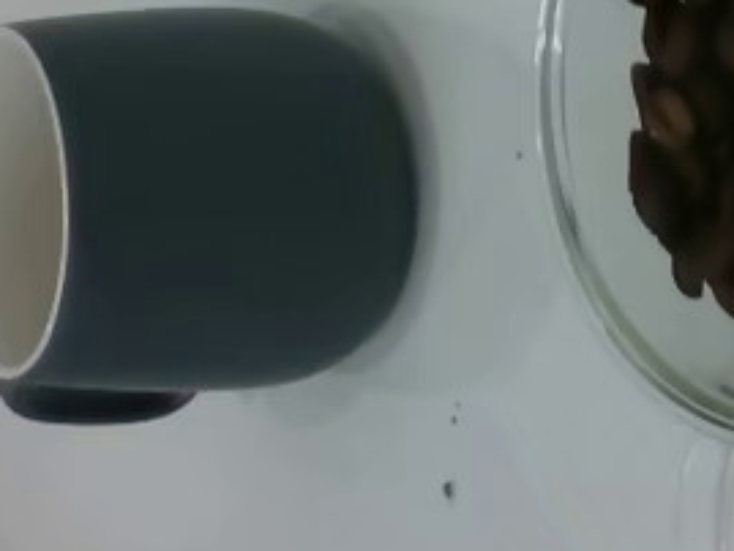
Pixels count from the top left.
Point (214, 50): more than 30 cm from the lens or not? yes
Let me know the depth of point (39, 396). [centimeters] roughly 43.1 cm
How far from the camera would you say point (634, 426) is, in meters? roughly 0.336 m
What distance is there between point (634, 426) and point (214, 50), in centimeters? roughly 12.8 cm
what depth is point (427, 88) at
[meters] roughly 0.392 m
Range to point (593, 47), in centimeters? roughly 23.0 cm
